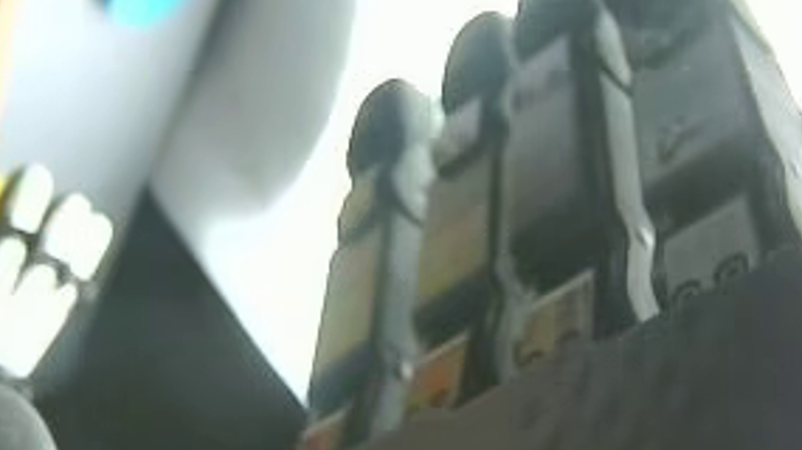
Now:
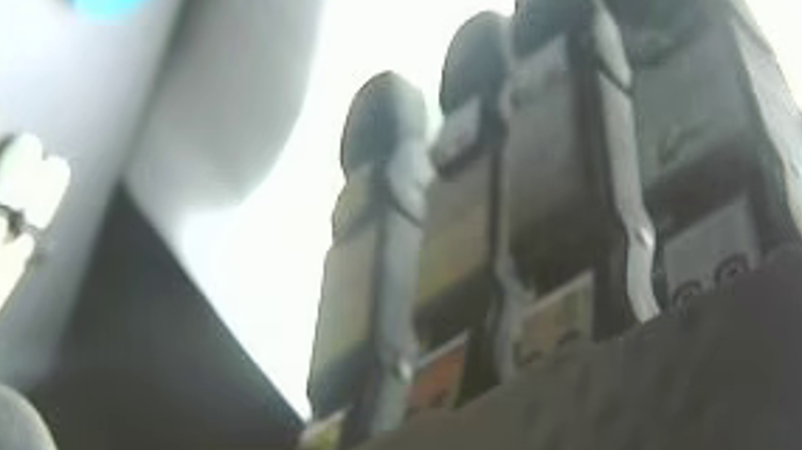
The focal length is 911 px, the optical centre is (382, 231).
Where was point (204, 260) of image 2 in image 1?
[227, 267]
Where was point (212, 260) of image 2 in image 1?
[236, 267]
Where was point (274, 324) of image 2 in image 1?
[288, 334]
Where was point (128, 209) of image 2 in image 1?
[153, 214]
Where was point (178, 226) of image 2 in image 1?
[203, 233]
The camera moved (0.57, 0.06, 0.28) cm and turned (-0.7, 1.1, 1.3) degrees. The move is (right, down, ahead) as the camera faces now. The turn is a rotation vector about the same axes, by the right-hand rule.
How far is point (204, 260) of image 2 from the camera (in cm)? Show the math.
In image 1: (227, 267)
Lens distortion: small
Without the rotation = (227, 267) rotated by (0.7, -1.1, -1.3) degrees = (210, 260)
Shift in x = 210 - 204 = 6 px, too small to triangulate
Depth by eye ~ 74.1 cm
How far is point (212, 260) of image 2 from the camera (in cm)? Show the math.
In image 1: (236, 267)
Lens distortion: small
Without the rotation = (236, 267) rotated by (0.7, -1.1, -1.3) degrees = (219, 259)
Shift in x = 219 - 212 = 7 px, too small to triangulate
Depth by eye ~ 73.1 cm
